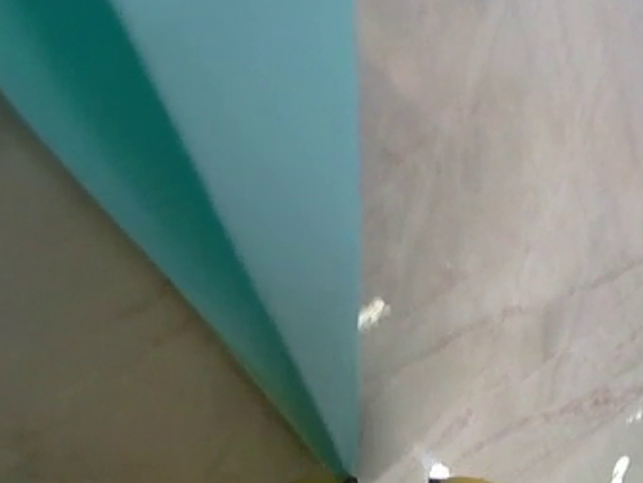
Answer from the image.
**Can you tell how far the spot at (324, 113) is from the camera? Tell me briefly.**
That's 6.7 cm.

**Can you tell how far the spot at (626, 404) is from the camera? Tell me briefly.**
That's 14.7 cm.

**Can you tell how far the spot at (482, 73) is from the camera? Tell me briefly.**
That's 7.9 cm.

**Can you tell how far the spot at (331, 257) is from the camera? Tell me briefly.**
That's 7.5 cm.

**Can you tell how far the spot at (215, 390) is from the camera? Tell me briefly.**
That's 7.3 cm.

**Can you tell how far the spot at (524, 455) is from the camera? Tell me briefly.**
That's 12.4 cm.

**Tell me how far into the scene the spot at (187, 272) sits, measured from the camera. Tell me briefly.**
The spot at (187, 272) sits about 6.4 cm away.

